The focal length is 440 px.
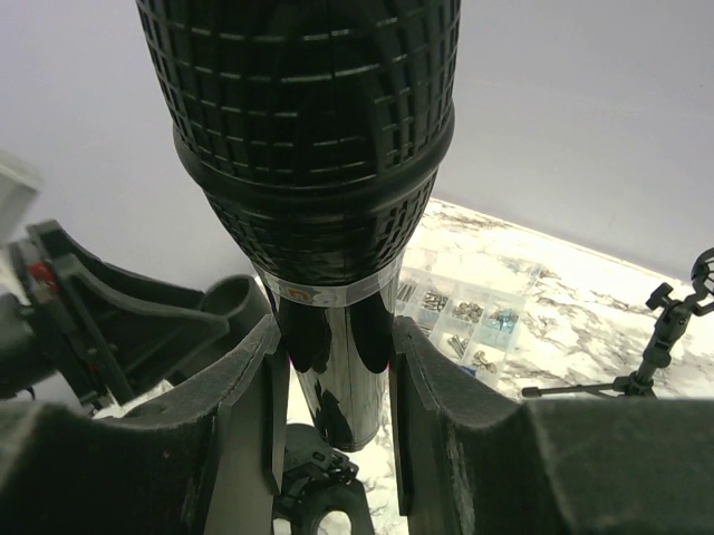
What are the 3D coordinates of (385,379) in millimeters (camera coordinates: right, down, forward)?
(9, 37, 147)

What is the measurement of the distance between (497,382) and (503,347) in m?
0.054

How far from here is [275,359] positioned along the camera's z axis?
10.7 centimetres

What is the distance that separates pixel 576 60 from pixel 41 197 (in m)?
0.675

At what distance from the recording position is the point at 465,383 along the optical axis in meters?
0.088

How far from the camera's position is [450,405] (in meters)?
0.075

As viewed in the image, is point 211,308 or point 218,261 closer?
point 211,308

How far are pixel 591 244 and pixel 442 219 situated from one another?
0.251 meters

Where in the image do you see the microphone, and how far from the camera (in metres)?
(318,145), 0.060 metres

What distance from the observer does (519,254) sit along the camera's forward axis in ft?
2.335

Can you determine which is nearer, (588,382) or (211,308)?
(211,308)

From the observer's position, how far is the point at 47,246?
9.74 inches

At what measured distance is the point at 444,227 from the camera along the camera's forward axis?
0.788 meters

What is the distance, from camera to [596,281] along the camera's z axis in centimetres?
65.0

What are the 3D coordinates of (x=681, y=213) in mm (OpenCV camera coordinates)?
(424, -74, 571)

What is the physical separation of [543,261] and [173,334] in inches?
22.84

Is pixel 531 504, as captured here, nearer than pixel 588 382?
Yes

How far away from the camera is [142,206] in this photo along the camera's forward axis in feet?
2.052
